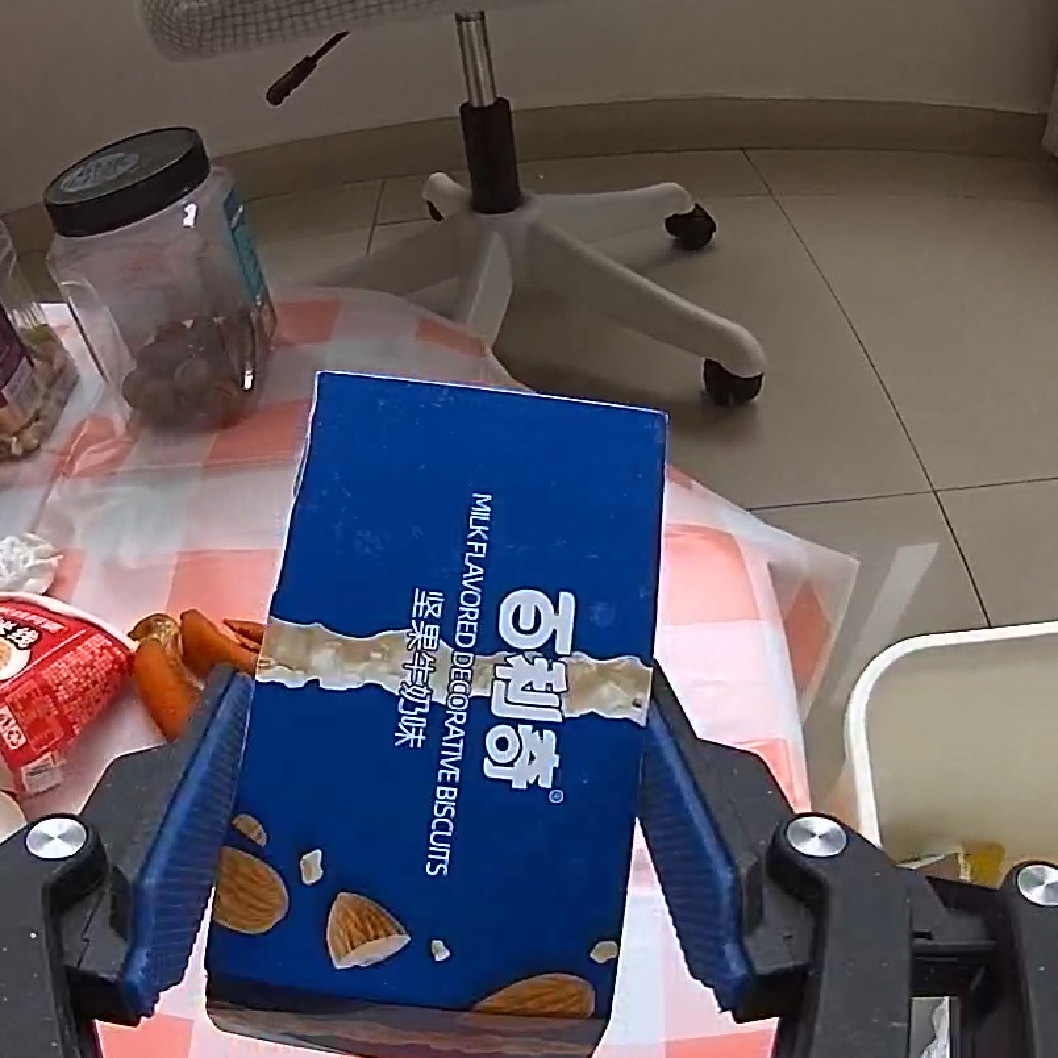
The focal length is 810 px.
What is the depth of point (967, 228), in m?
0.97
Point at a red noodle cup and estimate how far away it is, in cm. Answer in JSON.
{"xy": [5, 682], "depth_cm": 29.3}
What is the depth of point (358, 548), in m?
0.11
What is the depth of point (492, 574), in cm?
10.9
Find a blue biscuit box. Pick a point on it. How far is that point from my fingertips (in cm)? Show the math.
Where the fingertips would meet: pixel (447, 706), depth ≈ 12.9 cm
Blue biscuit box: pixel (423, 878), depth ≈ 9.3 cm
Forward = object depth - fingertip depth = 9.3 - 12.9 = -3.6 cm
Right of the fingertips ≈ -0.3 cm
Down from the fingertips ≈ 1.3 cm
Straight-line distance = √(forward² + right² + down²) = √((-3.6)² + (-0.3)² + 1.3²) = 3.8 cm
